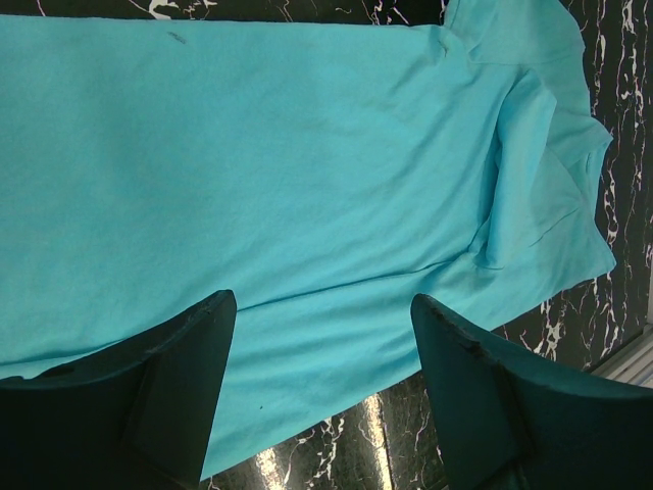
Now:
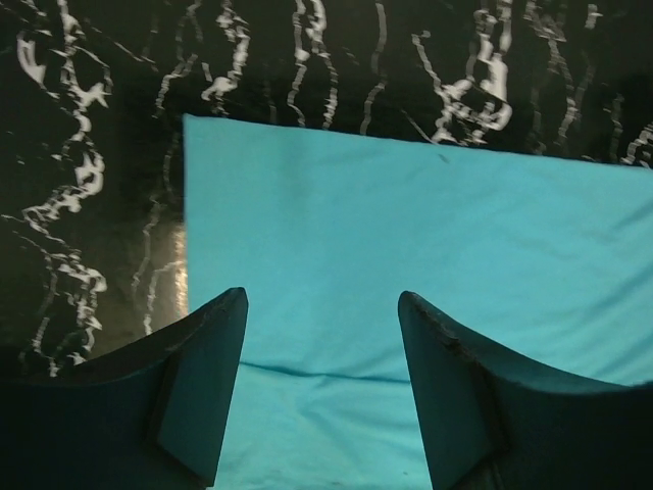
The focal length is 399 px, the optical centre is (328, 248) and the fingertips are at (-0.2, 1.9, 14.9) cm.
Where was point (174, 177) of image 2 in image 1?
out of view
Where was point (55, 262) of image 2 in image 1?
out of view
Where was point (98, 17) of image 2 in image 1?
out of view
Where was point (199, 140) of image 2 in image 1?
out of view
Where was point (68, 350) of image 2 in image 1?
out of view
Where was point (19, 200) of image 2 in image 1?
out of view
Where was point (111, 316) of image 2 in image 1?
out of view
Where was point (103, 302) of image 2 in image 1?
out of view
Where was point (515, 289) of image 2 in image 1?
[312, 179]
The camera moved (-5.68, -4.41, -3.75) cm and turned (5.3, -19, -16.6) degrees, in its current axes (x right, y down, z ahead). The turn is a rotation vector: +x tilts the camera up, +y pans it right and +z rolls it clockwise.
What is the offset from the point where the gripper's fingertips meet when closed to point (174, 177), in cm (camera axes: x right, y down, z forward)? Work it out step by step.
In image 1: out of view, so can't triangulate
Depth ≈ 26.9 cm
Right of the camera = (x - centre x) * depth / focal length = (174 - 328) * 26.9 / 399 = -10.4 cm
Down from the camera = (y - centre y) * depth / focal length = (177 - 248) * 26.9 / 399 = -4.8 cm
From the fingertips = (right, down, depth) - fingertips = (-10.4, -4.8, 26.9) - (-0.2, 1.9, 14.9) = (-10.2, -6.7, 12.0) cm
Would the fingertips close on that exact spot? no
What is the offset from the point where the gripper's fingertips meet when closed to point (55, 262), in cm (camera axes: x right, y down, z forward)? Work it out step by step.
In image 1: out of view, so can't triangulate
Depth ≈ 26.9 cm
Right of the camera ≈ -18.6 cm
Down from the camera ≈ 1.0 cm
From the fingertips = (right, down, depth) - fingertips = (-18.6, 1.0, 26.9) - (-0.2, 1.9, 14.9) = (-18.4, -0.9, 12.0) cm
Would the fingertips close on that exact spot? no
